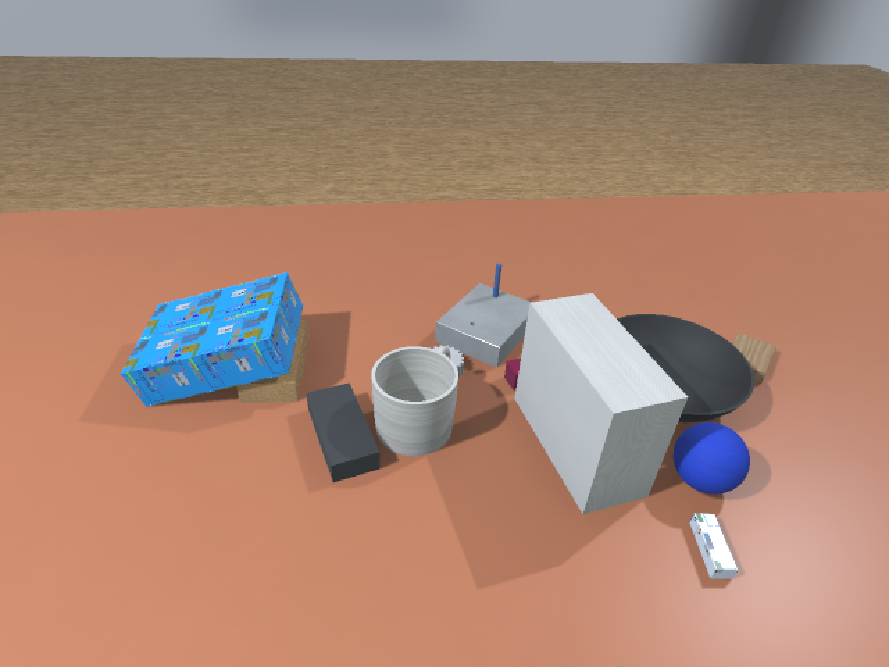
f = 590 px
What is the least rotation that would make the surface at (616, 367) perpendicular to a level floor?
90°

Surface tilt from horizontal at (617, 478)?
90°

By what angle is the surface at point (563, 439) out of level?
90°

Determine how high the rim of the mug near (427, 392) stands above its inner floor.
7.1 cm

